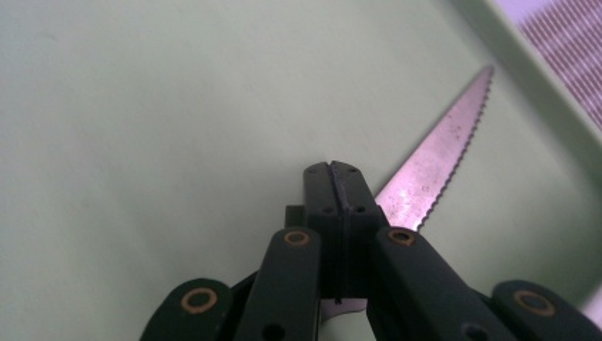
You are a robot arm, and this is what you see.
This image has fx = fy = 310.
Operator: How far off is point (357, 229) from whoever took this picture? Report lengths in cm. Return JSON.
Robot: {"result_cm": 7.1}
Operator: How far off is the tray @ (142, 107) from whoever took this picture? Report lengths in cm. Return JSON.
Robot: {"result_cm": 11.7}
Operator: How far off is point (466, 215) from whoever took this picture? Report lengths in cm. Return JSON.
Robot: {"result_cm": 10.7}
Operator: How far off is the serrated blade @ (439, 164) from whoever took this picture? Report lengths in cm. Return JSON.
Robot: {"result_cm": 10.9}
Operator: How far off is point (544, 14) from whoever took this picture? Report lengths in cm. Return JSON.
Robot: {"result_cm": 11.3}
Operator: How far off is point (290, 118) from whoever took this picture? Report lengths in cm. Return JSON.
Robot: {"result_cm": 11.3}
